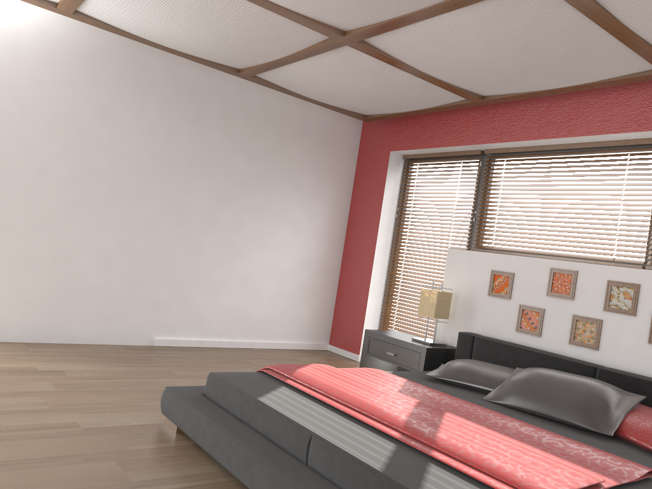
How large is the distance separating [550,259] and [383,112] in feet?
6.85

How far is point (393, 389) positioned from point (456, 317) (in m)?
1.71

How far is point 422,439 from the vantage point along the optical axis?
2.18m

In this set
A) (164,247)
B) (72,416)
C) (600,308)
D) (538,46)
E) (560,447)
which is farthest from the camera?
(164,247)

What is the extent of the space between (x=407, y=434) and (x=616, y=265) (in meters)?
2.41

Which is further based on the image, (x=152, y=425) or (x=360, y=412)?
(x=152, y=425)

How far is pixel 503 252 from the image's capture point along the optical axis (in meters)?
4.59

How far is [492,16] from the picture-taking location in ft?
9.69

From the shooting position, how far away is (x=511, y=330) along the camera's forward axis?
4.15 m

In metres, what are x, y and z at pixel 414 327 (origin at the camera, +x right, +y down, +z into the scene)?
(0.83, 0.77, 5.26)

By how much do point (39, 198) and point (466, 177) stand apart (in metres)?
3.50

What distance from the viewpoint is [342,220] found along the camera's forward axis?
5.95 m

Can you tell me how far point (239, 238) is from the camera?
206 inches

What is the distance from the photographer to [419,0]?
2.90 meters

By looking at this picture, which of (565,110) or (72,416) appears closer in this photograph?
(72,416)

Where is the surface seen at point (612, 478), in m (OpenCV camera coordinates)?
(1.06, 0.86, 2.08)

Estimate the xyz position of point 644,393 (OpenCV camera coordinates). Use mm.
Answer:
(1806, 844, 3206)

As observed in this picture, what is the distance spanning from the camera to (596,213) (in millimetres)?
4047

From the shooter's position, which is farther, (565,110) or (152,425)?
(565,110)

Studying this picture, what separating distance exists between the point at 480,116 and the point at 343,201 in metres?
1.73

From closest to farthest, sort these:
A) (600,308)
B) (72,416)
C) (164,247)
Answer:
(72,416), (600,308), (164,247)

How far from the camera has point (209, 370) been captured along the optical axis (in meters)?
4.23

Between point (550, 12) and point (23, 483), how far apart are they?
123 inches
